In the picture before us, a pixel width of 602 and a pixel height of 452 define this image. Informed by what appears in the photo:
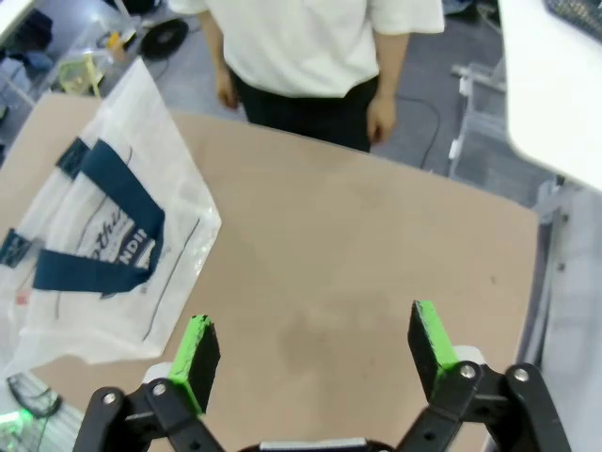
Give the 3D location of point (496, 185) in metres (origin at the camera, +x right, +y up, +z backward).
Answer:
(0.917, 0.226, -1.421)

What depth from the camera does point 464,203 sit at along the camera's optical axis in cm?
52.7

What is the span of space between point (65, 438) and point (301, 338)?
666mm

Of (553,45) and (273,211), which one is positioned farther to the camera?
(553,45)

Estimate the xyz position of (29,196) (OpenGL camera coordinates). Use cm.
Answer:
(-61.6, 8.3, -59.5)

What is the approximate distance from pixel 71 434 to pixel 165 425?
2.715 feet

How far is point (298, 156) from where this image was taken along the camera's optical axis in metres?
0.571

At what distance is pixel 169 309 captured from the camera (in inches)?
18.60

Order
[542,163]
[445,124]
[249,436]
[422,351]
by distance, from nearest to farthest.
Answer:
[422,351] < [249,436] < [542,163] < [445,124]

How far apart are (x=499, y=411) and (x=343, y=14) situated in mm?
520

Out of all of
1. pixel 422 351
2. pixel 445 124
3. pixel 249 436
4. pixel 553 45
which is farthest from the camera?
pixel 445 124

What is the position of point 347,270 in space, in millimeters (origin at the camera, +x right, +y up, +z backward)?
(68, -57, -506)

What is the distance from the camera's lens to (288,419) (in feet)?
1.464

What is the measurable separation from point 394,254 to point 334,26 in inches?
14.37

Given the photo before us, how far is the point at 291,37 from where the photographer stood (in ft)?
1.588

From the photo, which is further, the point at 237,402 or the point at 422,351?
the point at 237,402

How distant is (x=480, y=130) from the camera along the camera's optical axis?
1491 millimetres

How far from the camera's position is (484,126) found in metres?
1.466

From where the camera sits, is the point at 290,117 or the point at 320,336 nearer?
the point at 320,336

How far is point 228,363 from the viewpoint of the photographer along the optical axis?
0.474 m

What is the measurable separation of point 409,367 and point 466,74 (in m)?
1.827

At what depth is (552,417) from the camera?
6.2 cm

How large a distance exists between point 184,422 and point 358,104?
660 millimetres
